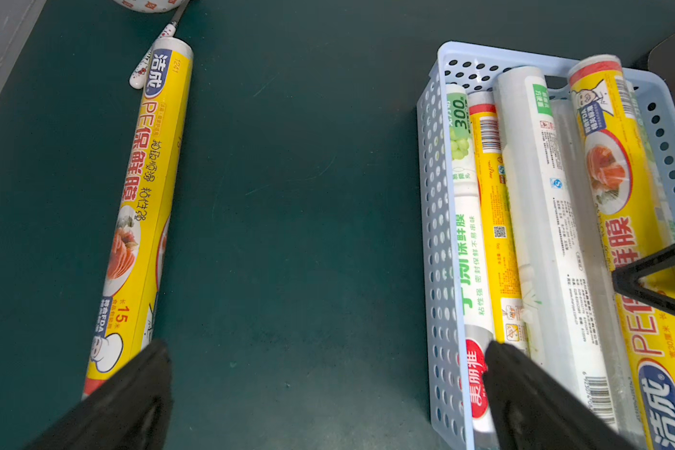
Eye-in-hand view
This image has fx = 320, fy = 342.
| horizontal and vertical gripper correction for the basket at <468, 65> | 138 millimetres to the right / 34 millimetres up. |
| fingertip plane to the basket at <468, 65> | 284 millimetres. |
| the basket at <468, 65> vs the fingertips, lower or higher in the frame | Higher. |
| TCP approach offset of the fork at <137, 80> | 281 millimetres. |
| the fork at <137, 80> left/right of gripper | Left. |
